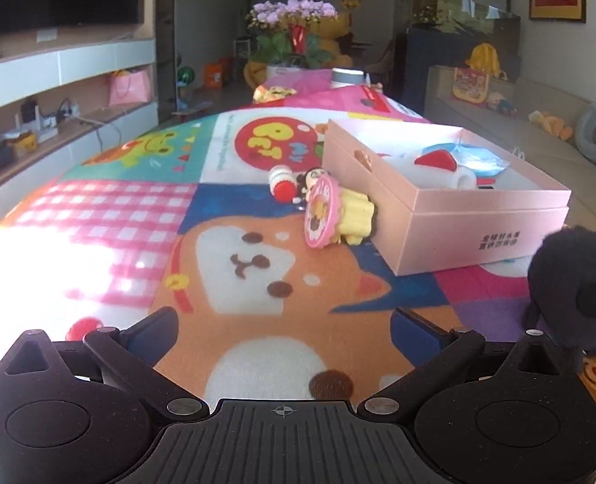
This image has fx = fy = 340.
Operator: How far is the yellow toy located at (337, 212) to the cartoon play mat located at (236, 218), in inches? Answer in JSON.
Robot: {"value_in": 4.0}
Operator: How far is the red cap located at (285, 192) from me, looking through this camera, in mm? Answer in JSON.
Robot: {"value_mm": 312}
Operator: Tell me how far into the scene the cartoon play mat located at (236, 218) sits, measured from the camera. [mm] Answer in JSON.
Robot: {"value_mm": 291}
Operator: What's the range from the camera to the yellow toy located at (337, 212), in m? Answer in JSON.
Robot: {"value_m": 0.230}
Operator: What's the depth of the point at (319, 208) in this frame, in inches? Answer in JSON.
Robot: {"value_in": 9.5}
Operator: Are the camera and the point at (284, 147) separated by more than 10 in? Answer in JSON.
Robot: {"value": true}
